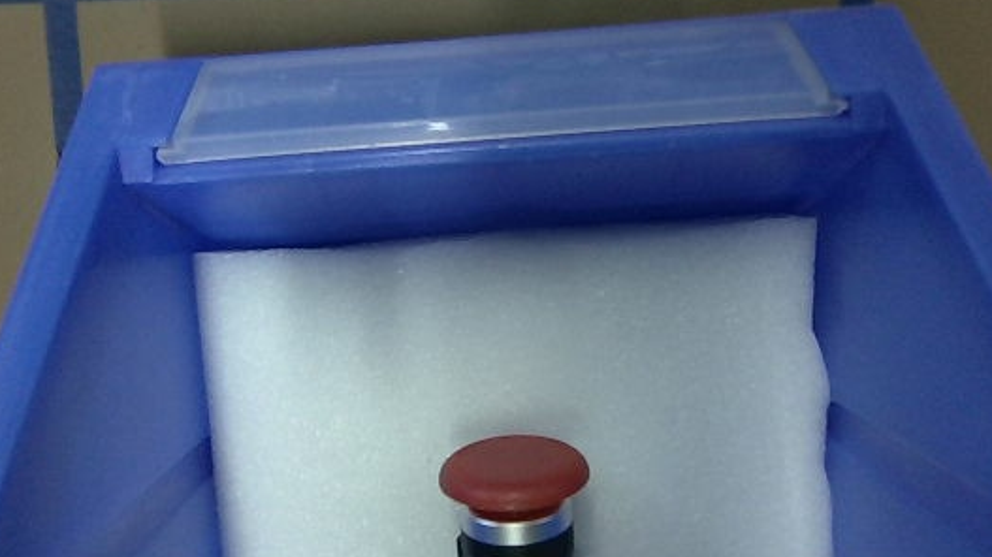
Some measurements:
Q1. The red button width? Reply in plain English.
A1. About 1.4 inches.

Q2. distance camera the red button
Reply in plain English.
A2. Depth: 8.3 inches.

